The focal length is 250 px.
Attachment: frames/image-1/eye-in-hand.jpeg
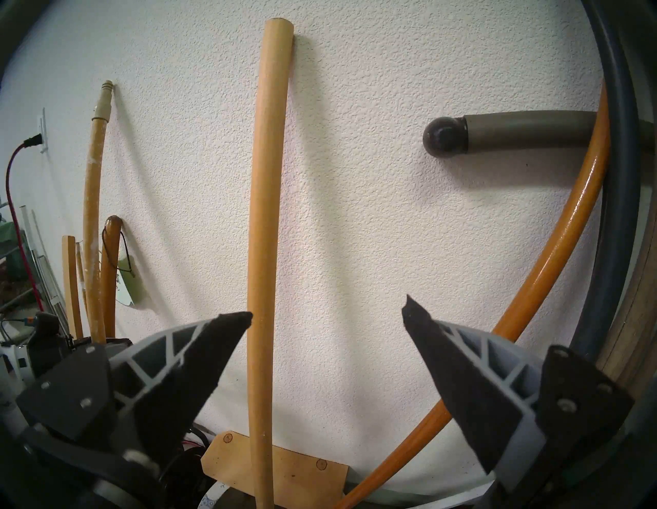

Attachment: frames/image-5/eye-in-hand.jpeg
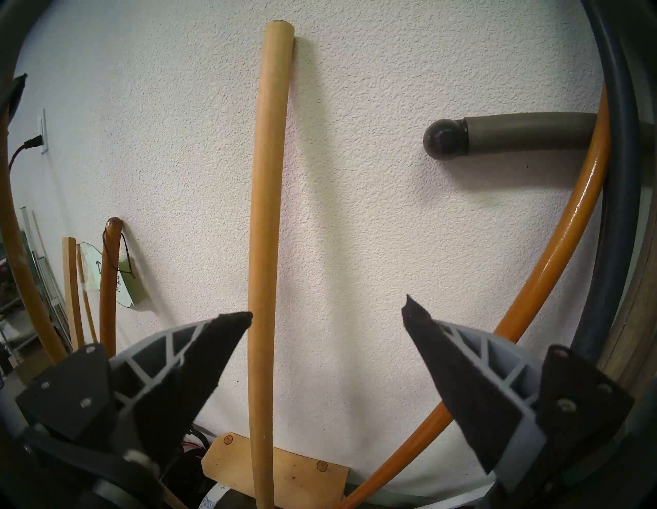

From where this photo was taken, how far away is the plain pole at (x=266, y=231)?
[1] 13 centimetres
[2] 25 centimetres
2

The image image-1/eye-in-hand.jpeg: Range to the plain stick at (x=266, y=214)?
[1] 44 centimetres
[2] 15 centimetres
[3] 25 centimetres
3

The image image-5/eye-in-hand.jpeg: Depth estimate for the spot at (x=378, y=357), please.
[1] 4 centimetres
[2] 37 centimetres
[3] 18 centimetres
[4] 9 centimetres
2

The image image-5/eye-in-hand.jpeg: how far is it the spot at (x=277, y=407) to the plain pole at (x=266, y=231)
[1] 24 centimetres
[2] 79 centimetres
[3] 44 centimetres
3

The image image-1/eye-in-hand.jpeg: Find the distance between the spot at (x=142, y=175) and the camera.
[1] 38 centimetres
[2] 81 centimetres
1

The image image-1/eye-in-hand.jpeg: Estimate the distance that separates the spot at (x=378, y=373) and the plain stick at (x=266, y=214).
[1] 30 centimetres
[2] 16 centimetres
1

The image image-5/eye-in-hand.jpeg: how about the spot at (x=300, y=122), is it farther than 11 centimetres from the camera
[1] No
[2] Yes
2

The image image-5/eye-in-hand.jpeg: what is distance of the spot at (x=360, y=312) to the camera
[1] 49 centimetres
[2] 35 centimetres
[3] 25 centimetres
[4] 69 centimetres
2

